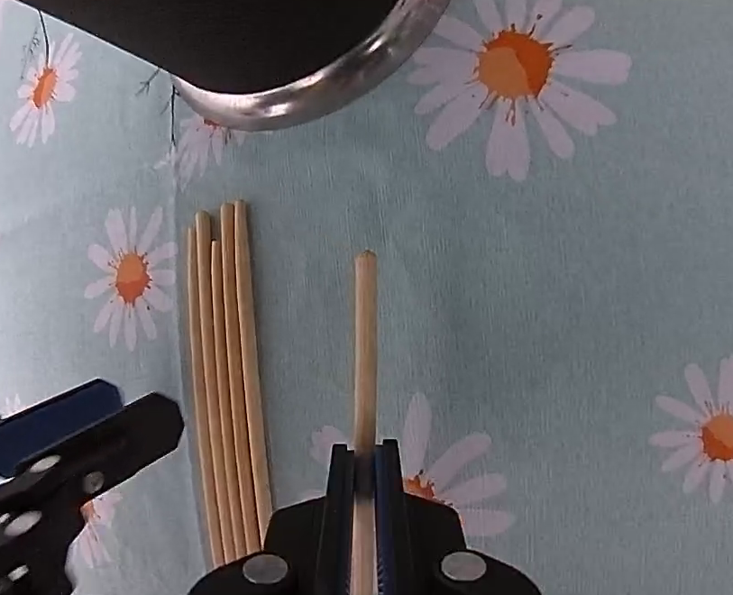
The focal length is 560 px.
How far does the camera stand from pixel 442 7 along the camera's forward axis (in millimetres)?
154

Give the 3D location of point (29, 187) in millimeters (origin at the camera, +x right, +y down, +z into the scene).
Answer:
(-167, -57, 235)

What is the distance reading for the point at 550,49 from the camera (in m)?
0.14

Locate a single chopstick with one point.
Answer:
(363, 339)

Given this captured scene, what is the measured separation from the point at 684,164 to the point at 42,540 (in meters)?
0.17

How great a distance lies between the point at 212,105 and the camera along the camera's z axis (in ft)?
0.59

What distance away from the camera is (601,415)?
0.431 feet

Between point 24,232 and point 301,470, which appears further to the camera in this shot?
point 24,232

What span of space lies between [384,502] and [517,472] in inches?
2.26

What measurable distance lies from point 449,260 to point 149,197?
0.389 ft

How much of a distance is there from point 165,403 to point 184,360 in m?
0.04

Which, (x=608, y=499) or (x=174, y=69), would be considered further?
(x=174, y=69)

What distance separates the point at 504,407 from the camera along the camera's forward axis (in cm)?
14.2

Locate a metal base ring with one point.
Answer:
(312, 86)

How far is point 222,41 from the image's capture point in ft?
0.45

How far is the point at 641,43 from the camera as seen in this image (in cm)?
12.9

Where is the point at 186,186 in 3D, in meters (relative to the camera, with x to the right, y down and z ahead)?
(-0.065, -0.040, 0.190)

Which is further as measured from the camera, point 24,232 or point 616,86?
point 24,232

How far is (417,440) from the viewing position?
0.497ft
